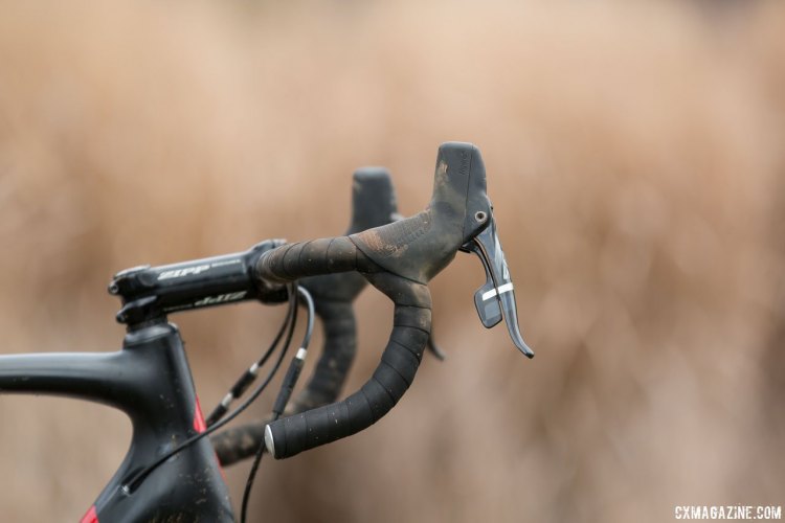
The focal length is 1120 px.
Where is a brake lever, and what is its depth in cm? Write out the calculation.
Location: (495, 282)
Opposite edges: (477, 212), (526, 356)
Size in pixels = sqrt((526 - 477)**2 + (356 - 212)**2) = 152 px
True size ~ 11.7 cm
Depth = focal length * true size / size in pixels = 1120 * 11.7 / 152 = 86.2 cm
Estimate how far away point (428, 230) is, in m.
0.857
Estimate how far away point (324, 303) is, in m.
1.139
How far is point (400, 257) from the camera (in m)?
0.851
